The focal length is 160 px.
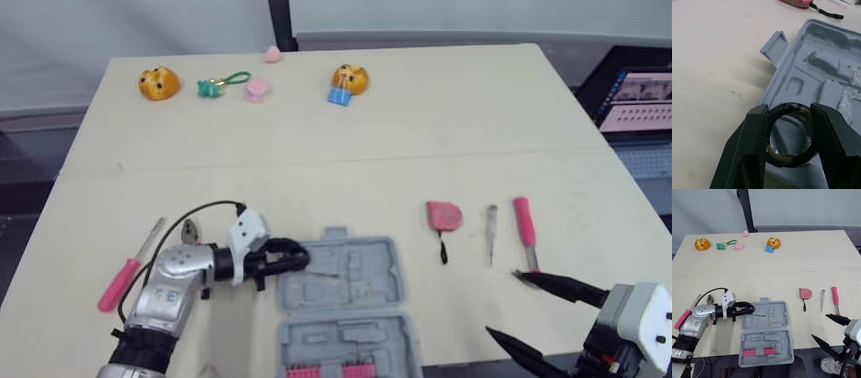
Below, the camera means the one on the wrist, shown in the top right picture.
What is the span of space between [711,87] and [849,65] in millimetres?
158

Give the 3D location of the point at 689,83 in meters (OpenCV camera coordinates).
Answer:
(-0.072, -0.010, 0.150)

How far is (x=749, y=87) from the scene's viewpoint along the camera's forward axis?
151 mm

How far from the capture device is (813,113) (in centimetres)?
9.1

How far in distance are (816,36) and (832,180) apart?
7.42 inches

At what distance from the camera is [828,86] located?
14.2 cm

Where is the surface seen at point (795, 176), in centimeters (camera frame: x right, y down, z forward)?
(1.6, 4.6, 8.5)

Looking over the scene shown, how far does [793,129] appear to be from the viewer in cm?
11.2

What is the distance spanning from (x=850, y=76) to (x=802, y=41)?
0.240 ft

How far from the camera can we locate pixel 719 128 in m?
0.124

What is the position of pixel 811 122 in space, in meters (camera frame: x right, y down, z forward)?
(0.032, 0.020, 0.110)

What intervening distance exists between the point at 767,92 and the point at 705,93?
2.34 inches

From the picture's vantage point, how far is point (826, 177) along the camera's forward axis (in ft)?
0.244

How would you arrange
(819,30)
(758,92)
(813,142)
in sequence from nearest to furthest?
(813,142), (758,92), (819,30)

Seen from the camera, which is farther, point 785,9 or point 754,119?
point 785,9

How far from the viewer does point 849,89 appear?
157mm

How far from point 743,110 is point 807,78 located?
2.81 inches

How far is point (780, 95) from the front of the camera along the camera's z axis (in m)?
0.133

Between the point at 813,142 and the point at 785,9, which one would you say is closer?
the point at 813,142

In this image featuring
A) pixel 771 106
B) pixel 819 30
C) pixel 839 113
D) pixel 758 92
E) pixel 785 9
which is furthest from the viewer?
pixel 785 9

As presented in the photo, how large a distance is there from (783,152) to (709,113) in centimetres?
6.9

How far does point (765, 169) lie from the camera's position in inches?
3.42

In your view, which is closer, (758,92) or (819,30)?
(758,92)
